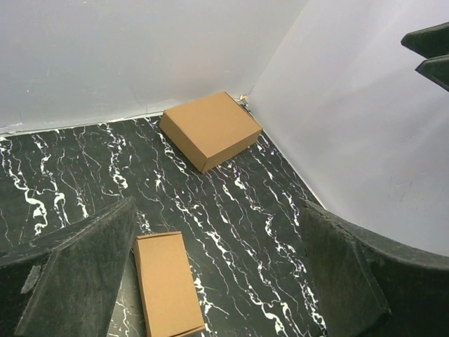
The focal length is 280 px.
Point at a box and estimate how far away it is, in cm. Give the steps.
Location: (209, 128)
Edge pixels: (188, 103), (235, 154)
Apparent size = √((235 - 188)² + (154 - 103)²) = 69 px
True size ≈ 20.1 cm
Distance from the camera = focal length × true size / apparent size = 280 × 20.1 / 69 = 81.6 cm
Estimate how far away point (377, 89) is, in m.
0.72
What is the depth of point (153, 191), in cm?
65.0
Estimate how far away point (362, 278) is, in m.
0.08
